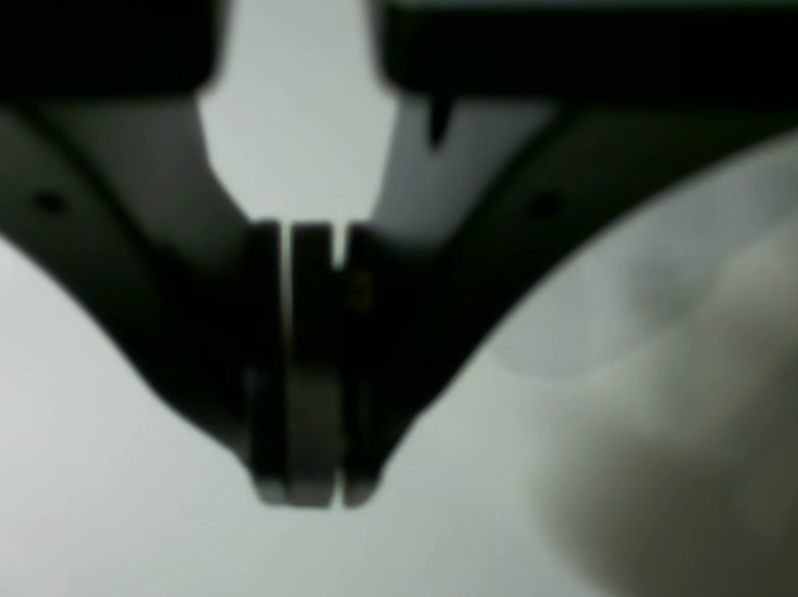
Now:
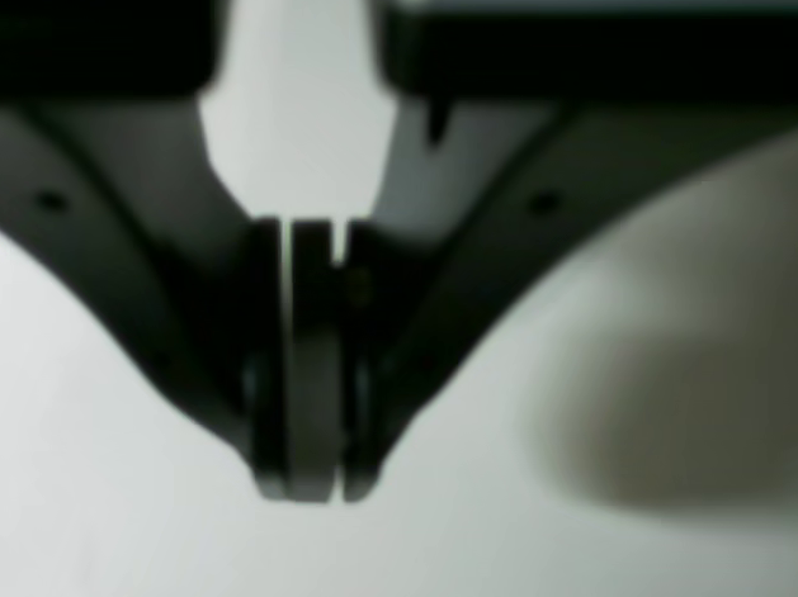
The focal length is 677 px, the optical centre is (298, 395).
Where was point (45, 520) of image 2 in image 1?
out of view
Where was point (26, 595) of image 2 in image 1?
out of view
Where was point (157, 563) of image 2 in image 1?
out of view
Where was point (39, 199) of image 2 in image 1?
on the gripper
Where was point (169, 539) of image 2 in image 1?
out of view
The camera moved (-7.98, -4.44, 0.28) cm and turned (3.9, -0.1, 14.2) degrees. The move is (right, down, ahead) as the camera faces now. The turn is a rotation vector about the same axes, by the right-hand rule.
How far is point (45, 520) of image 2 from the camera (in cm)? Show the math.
Same point in image 1: out of view, so can't triangulate
Depth: about 18.8 cm
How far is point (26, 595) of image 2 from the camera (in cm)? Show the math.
Same point in image 1: out of view, so can't triangulate
Depth: about 19.1 cm
